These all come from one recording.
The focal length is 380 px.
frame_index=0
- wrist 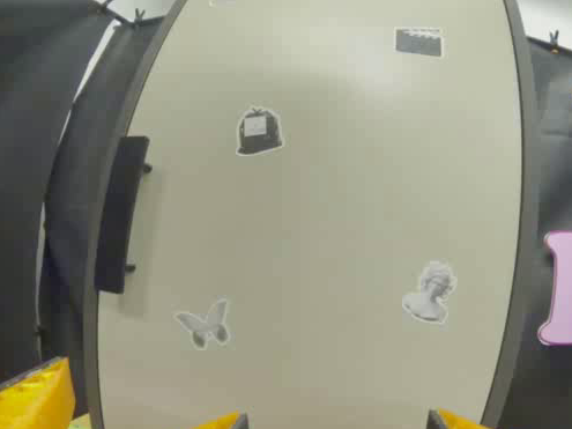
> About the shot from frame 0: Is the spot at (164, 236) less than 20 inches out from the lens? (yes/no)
Yes
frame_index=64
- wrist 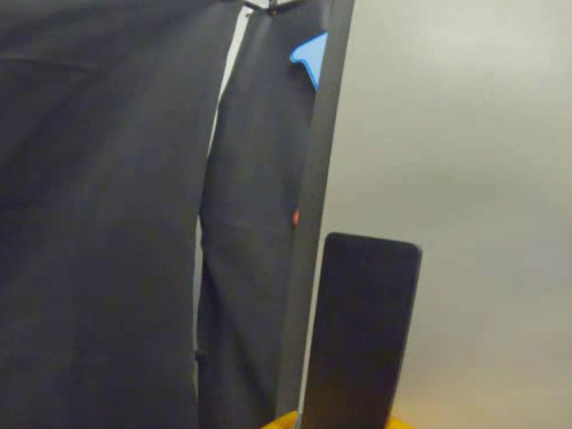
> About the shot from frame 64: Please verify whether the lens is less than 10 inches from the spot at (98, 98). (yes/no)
No
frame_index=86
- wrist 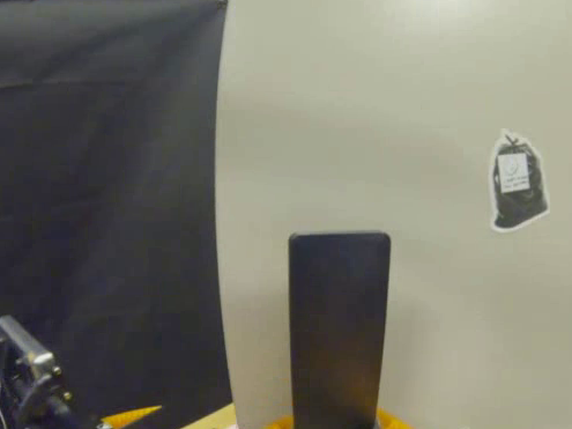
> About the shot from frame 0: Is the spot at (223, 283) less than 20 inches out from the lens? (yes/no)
Yes
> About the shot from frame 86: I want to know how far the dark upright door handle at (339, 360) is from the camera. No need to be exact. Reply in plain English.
Measured from the camera, the dark upright door handle at (339, 360) is 4 inches away.
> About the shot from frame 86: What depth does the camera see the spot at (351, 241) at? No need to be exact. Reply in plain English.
Measured from the camera, the spot at (351, 241) is 4 inches away.
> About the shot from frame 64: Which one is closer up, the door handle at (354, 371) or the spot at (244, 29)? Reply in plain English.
Between the door handle at (354, 371) and the spot at (244, 29), the one more in the foreground is the door handle at (354, 371).
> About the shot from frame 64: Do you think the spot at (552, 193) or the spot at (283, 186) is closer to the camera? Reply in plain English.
Of the spot at (552, 193) and the spot at (283, 186), the camera is closer to the spot at (552, 193).
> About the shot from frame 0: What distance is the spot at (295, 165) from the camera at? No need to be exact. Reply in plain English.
Looking through the camera, the spot at (295, 165) is about 11 inches away.
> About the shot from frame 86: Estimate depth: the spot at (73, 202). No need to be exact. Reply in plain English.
The camera sees the spot at (73, 202) at a depth of 35 inches.
